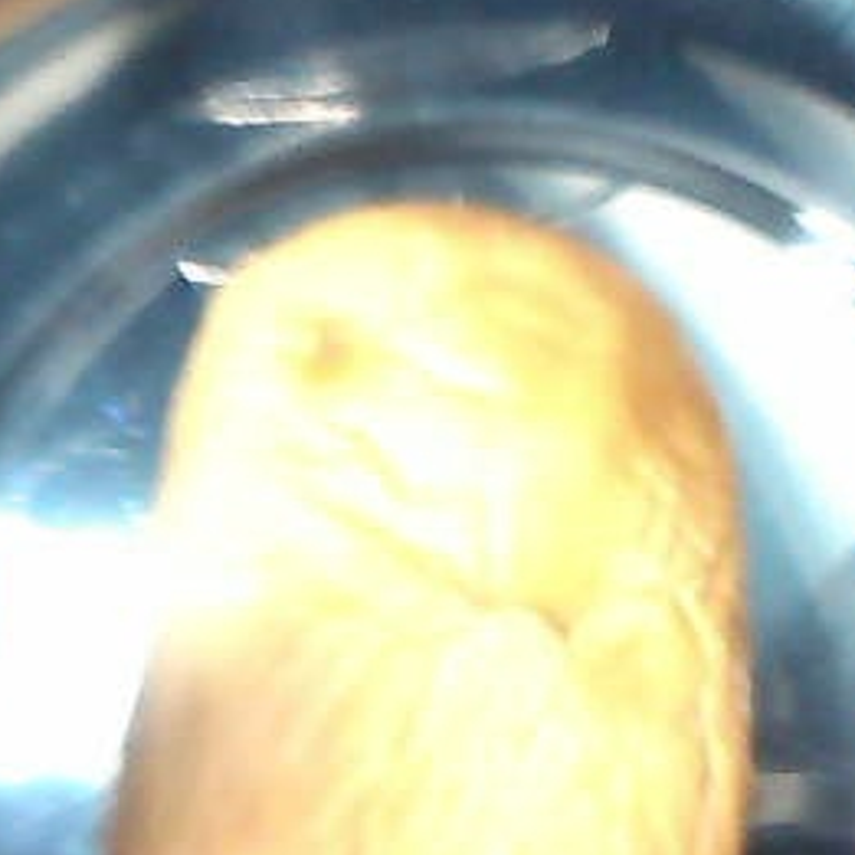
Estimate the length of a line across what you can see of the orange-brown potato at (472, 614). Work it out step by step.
Real size ~ 4.3 cm
Endpoints: (171, 614), (741, 614)
Size in the image = 741 - 171 = 570 px
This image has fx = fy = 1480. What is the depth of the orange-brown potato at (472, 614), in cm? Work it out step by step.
Depth = focal length * real size / size in the image = 1480 * 4.3 / 570 = 11.2 cm
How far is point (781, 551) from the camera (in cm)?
17.5
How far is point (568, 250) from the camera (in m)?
0.126
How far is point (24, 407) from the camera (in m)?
0.174
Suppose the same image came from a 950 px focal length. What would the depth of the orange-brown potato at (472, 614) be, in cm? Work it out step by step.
Depth = focal length * real size / size in the image = 950 * 4.3 / 570 = 7.2 cm
